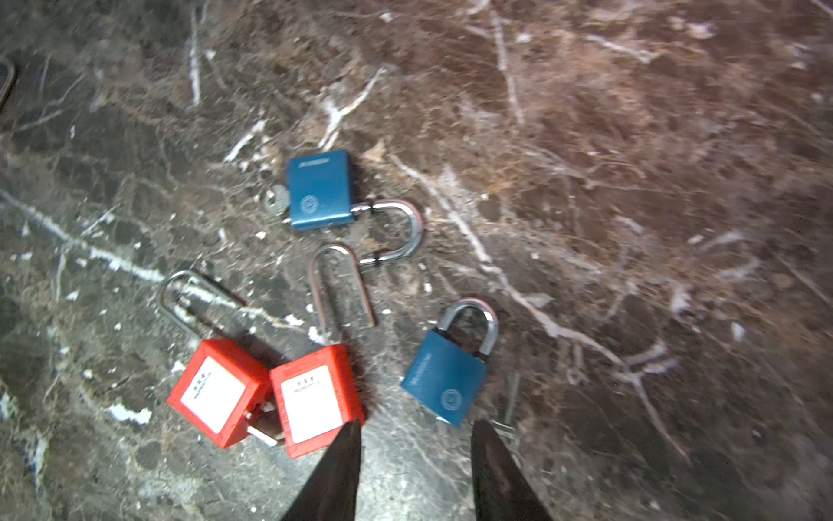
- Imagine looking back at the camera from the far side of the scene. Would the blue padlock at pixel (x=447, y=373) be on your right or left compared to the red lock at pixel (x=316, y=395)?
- Left.
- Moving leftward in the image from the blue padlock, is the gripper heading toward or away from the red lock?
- Toward.
